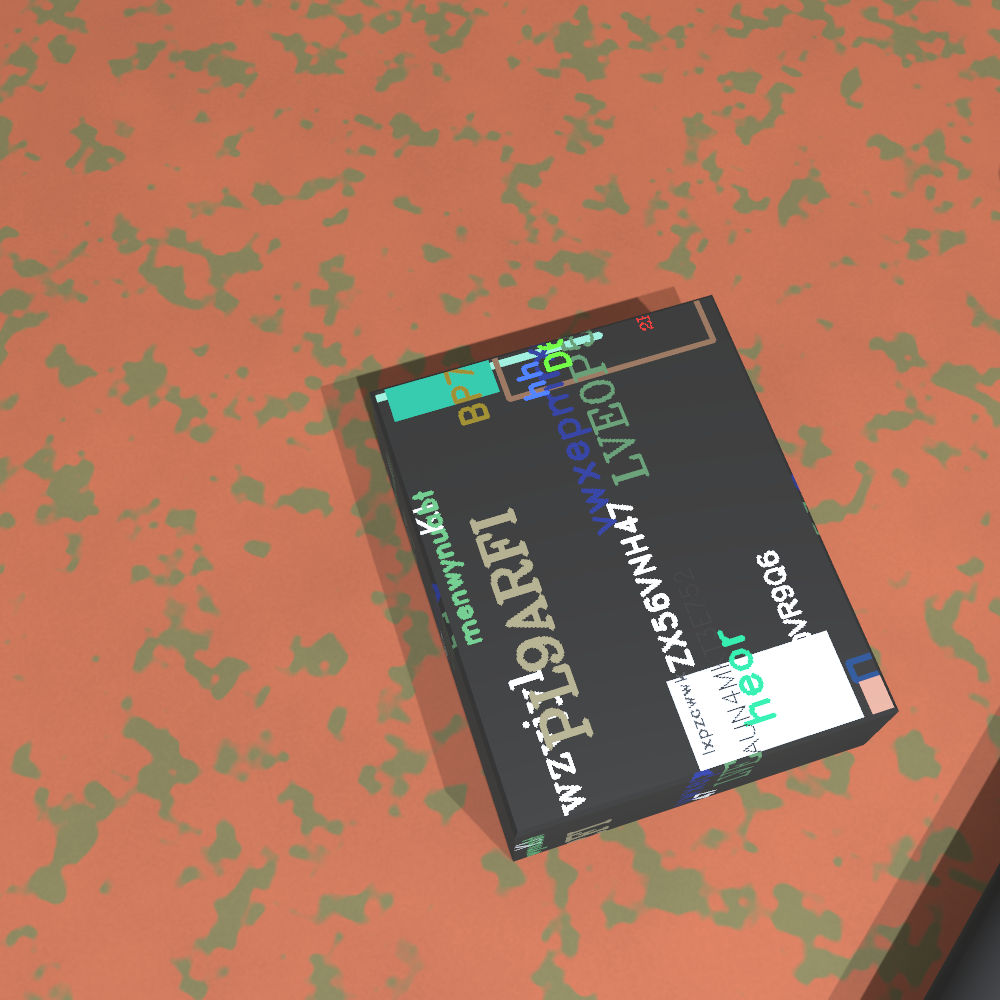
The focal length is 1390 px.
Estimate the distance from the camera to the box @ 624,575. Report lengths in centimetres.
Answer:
25.7 centimetres
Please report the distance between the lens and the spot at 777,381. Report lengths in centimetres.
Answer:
30.4 centimetres
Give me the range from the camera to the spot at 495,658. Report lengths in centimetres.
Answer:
25.0 centimetres
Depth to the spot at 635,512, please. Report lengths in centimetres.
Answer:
26.2 centimetres
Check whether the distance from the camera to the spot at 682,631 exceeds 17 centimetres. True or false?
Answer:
true
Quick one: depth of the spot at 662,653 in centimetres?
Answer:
25.1 centimetres
